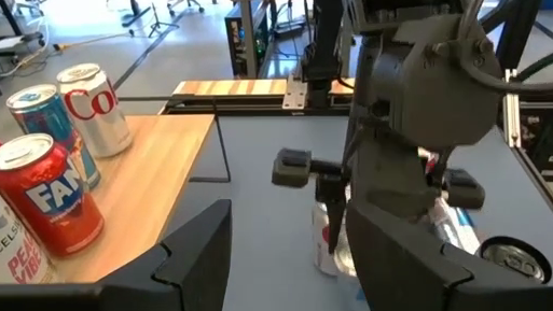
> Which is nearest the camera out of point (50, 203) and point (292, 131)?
That's point (50, 203).
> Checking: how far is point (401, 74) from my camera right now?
About 224 mm from the camera.
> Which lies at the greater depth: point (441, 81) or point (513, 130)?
Looks like point (513, 130).
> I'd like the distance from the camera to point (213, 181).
663 mm or so.
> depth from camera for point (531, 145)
It's 792 mm away.
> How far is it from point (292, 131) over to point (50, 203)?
Approximately 534 mm.
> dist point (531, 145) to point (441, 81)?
Somewhere around 738 mm.
